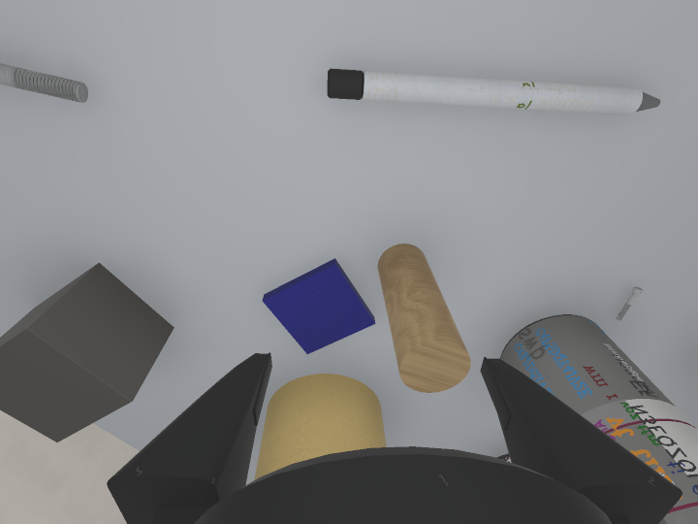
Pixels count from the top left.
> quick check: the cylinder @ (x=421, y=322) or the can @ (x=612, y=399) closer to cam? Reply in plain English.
Of the cylinder @ (x=421, y=322) and the can @ (x=612, y=399), the camera is closer to the cylinder.
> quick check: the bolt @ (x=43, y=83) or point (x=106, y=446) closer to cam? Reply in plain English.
Of the bolt @ (x=43, y=83) and point (x=106, y=446), the camera is closer to the bolt @ (x=43, y=83).
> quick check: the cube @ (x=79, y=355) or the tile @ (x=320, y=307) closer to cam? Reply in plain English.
Of the cube @ (x=79, y=355) and the tile @ (x=320, y=307), the camera is closer to the cube.
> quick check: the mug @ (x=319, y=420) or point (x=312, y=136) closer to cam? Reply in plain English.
Of the mug @ (x=319, y=420) and point (x=312, y=136), the camera is closer to point (x=312, y=136).
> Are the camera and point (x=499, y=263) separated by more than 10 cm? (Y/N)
Y.
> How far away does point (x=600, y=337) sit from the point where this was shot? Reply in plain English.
The range from the camera to point (x=600, y=337) is 206 mm.
